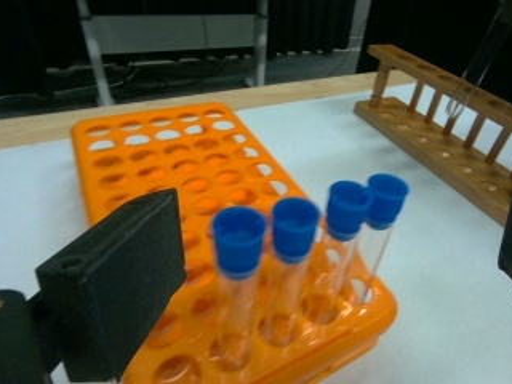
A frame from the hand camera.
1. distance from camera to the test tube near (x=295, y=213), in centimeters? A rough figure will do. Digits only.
12
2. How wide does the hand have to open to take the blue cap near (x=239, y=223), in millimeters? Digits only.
13
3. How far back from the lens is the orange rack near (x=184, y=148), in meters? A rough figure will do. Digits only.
0.26
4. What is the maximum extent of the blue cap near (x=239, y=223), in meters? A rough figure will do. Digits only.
0.02
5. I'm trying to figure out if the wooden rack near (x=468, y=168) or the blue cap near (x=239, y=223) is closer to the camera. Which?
blue cap
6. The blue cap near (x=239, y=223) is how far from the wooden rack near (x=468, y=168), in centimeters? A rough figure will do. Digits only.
31
